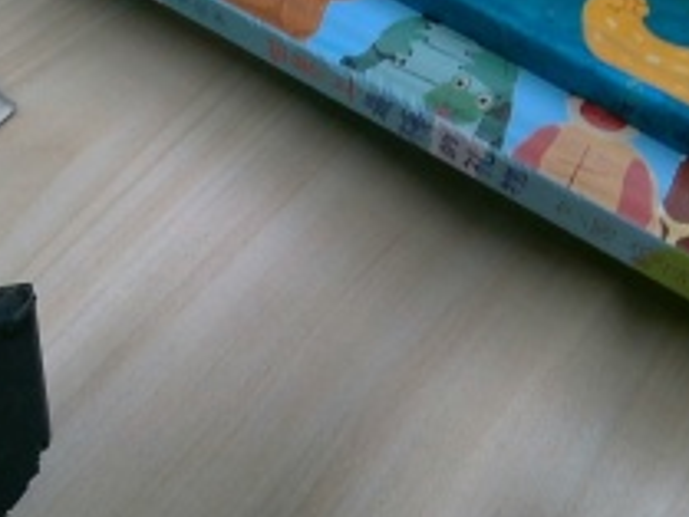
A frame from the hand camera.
Question: Tell me: the spot at pixel 463,27 or the spot at pixel 212,143, which is nearer the camera? Reply in plain English.
Answer: Between the spot at pixel 463,27 and the spot at pixel 212,143, the lens is nearest to the spot at pixel 463,27.

Question: In this picture, how far from the camera is the spot at pixel 571,298? Reply in plain English.
Answer: Relative to the camera, the spot at pixel 571,298 sits at a depth of 15.2 centimeters.

Question: State how much farther from the camera the spot at pixel 262,80 is than the spot at pixel 390,126. Reply in plain English.
Answer: In this image, the spot at pixel 262,80 is behind the spot at pixel 390,126 by roughly 4.0 centimeters.

Question: Estimate how far from the lens the spot at pixel 189,330 is. Reply in plain English.
Answer: Along the camera's viewing axis, the spot at pixel 189,330 is 14.6 centimeters out.

Question: how far is the spot at pixel 262,80 from the spot at pixel 463,27 in real life
Reply in plain English.
Answer: Taking depth into account, the spot at pixel 463,27 and the spot at pixel 262,80 are 5.9 centimeters apart.

Question: What's the camera depth reading for the spot at pixel 199,469? Reply in plain English.
Answer: The distance between the camera and the spot at pixel 199,469 comes out to 13.2 centimeters.

